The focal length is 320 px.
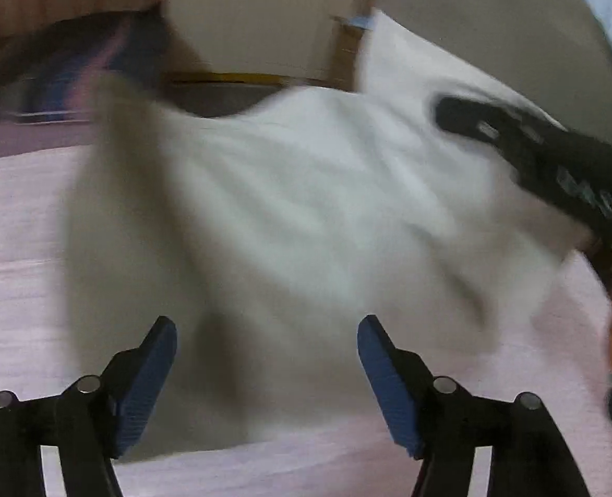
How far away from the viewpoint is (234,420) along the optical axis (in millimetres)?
163

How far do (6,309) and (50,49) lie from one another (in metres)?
1.766

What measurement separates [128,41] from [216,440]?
173.2 cm

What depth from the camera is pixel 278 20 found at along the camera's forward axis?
1944mm

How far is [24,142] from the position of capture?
2.552ft

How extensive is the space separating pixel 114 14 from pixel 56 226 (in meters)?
2.658

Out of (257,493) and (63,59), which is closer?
(257,493)

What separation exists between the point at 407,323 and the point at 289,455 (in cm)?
12.5

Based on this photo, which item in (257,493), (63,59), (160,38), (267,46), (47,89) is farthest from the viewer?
(267,46)

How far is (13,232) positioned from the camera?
20.2 cm

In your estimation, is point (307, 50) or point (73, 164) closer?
point (73, 164)

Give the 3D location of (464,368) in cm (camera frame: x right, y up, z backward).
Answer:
(12.5, -9.2, -21.6)

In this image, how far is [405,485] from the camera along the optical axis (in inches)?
6.11

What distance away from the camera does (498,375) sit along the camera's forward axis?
0.218 meters

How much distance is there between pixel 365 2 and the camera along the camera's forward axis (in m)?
1.974

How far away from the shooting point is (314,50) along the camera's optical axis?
87.44 inches

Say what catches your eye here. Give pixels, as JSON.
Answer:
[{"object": "large pale grey-white garment", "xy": [290, 219]}]

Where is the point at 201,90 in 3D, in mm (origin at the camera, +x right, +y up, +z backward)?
(-730, 1146, -2037)
